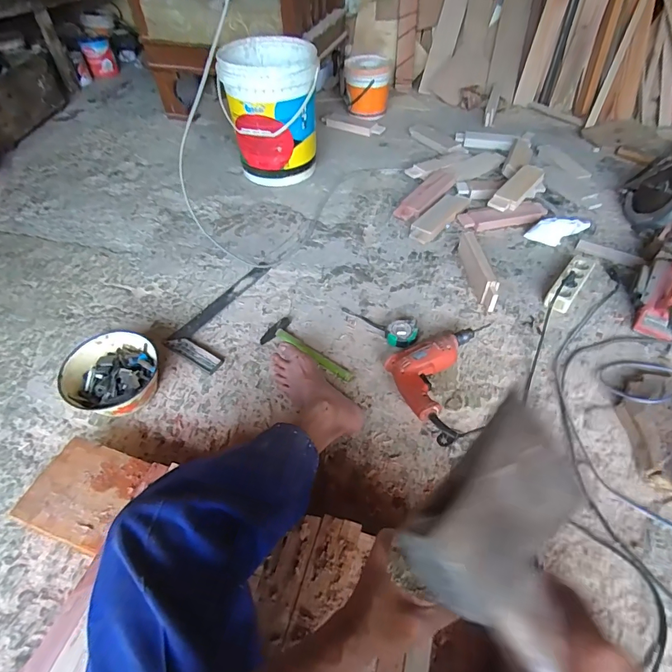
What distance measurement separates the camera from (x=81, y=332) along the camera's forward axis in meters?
0.996

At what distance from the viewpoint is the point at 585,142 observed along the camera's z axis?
5.149ft

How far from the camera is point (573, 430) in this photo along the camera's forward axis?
31.81 inches

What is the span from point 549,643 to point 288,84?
53.33 inches

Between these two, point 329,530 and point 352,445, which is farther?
point 352,445

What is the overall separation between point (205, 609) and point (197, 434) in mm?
458

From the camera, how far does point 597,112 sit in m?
1.619

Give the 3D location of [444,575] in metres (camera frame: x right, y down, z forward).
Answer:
(0.051, 0.111, 0.191)

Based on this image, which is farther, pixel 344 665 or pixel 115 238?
pixel 115 238

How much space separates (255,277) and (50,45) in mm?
1901

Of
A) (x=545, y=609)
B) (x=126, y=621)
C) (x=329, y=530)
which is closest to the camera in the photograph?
(x=545, y=609)

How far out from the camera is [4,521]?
0.710 metres

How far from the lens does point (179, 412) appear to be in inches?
34.03

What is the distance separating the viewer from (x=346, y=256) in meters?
1.169

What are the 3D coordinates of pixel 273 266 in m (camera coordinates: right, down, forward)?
(-0.174, -0.194, 1.147)

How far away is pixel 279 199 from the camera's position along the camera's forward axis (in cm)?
139.9

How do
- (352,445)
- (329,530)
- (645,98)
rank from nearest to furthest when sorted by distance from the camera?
(329,530) < (352,445) < (645,98)

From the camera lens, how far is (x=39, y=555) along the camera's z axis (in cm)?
67.5

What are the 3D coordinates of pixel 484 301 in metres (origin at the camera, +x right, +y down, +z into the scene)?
(0.363, -0.085, 1.005)

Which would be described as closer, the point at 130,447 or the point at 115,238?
the point at 130,447

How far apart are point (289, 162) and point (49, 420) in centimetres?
103.2

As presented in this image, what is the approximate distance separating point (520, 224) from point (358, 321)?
630mm

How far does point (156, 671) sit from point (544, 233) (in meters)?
1.272
